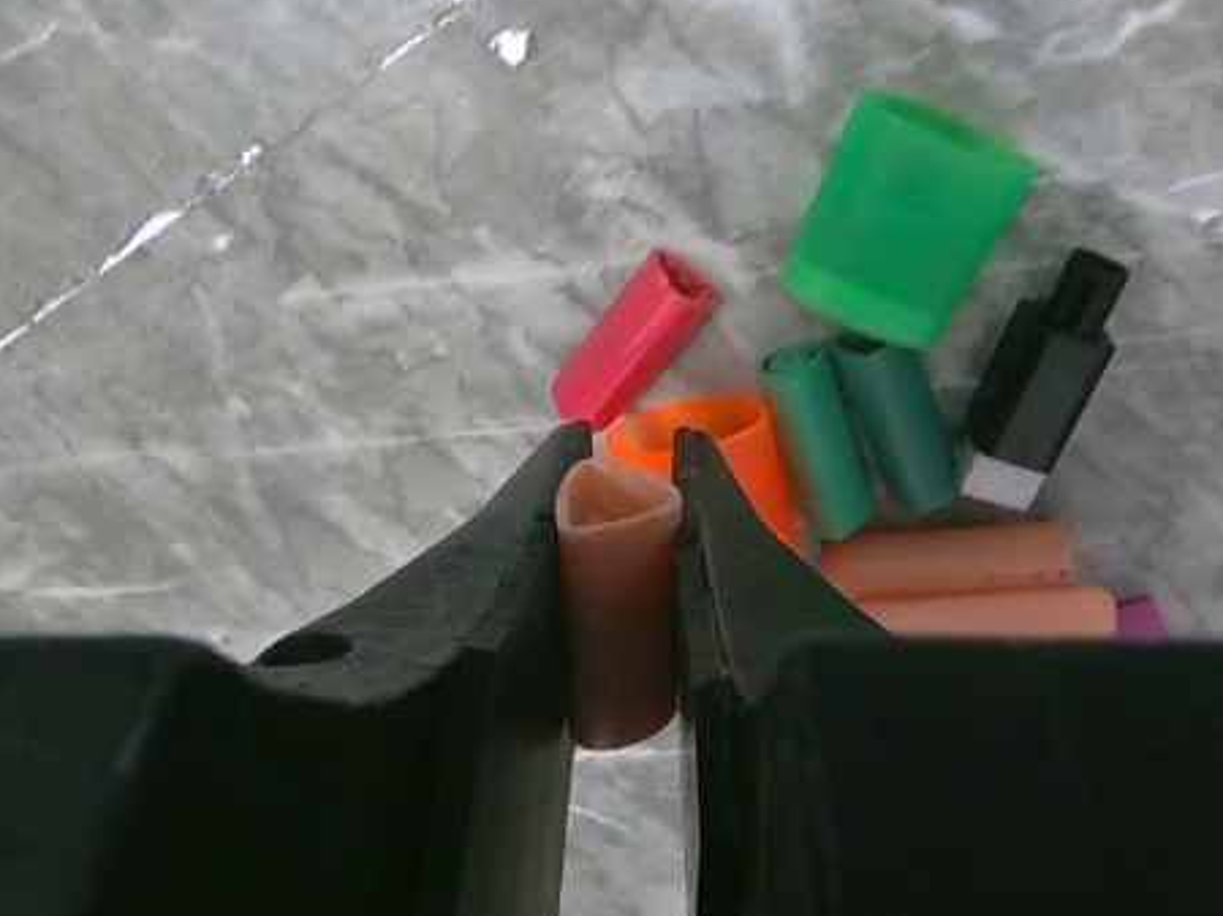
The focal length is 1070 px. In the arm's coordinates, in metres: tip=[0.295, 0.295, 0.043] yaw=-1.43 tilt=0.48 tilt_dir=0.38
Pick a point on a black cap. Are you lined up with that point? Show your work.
Black cap: at (1055, 351)
Where the gripper would land: (651, 382)
Error right in the picture ≈ 0.060 m
Error up in the picture ≈ 0.010 m
Picture right, in the arm's axes = (cos(yaw), sin(yaw)) = (cos(-1.43), sin(-1.43)) = (0.140, -0.990)
Picture up, in the arm's axes = (-sin(yaw), cos(yaw)) = (0.990, 0.140)
Move = error right * picture right + error up * picture up = 0.060 * (0.140, -0.990) + 0.010 * (0.990, 0.140) = (0.018, -0.058) m
New position = tip + move = (0.295, 0.295) + (0.018, -0.058) = (0.313, 0.237) m
Length of the move = sqrt(0.018^2 + (-0.058)^2) = 0.061 m
Lined up (within 0.02 m)? 0.061 >= 0.02, so no
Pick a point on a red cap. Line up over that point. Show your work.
Red cap: at (667, 297)
Where the gripper would land: (651, 382)
Error right in the picture ≈ 0.003 m
Error up in the picture ≈ 0.015 m
Picture right, in the arm's axes = (cos(yaw), sin(yaw)) = (cos(-1.43), sin(-1.43)) = (0.140, -0.990)
Picture up, in the arm's axes = (-sin(yaw), cos(yaw)) = (0.990, 0.140)
Move = error right * picture right + error up * picture up = 0.003 * (0.140, -0.990) + 0.015 * (0.990, 0.140) = (0.015, -0.001) m
New position = tip + move = (0.295, 0.295) + (0.015, -0.001) = (0.310, 0.294) m
Length of the move = sqrt(0.015^2 + (-0.001)^2) = 0.015 m
Lined up already (within 0.02 m)? 0.015 < 0.02, so yes
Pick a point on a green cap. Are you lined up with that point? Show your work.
Green cap: at (914, 202)
Where the gripper would land: (651, 382)
Error right in the picture ≈ 0.038 m
Error up in the picture ≈ 0.032 m
Picture right, in the arm's axes = (cos(yaw), sin(yaw)) = (cos(-1.43), sin(-1.43)) = (0.140, -0.990)
Picture up, in the arm's axes = (-sin(yaw), cos(yaw)) = (0.990, 0.140)
Move = error right * picture right + error up * picture up = 0.038 * (0.140, -0.990) + 0.032 * (0.990, 0.140) = (0.037, -0.033) m
New position = tip + move = (0.295, 0.295) + (0.037, -0.033) = (0.332, 0.262) m
Length of the move = sqrt(0.037^2 + (-0.033)^2) = 0.050 m
Lined up (within 0.02 m)? 0.050 >= 0.02, so no
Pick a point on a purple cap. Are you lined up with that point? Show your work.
Purple cap: at (1140, 612)
Where the gripper would land: (651, 382)
Error right in the picture ≈ 0.083 m
Error up in the picture ≈ -0.042 m
Picture right, in the arm's axes = (cos(yaw), sin(yaw)) = (cos(-1.43), sin(-1.43)) = (0.140, -0.990)
Picture up, in the arm's axes = (-sin(yaw), cos(yaw)) = (0.990, 0.140)
Move = error right * picture right + error up * picture up = 0.083 * (0.140, -0.990) + (-0.042) * (0.990, 0.140) = (-0.030, -0.088) m
New position = tip + move = (0.295, 0.295) + (-0.030, -0.088) = (0.265, 0.207) m
Length of the move = sqrt((-0.030)^2 + (-0.088)^2) = 0.093 m
Lined up (within 0.02 m)? 0.093 >= 0.02, so no
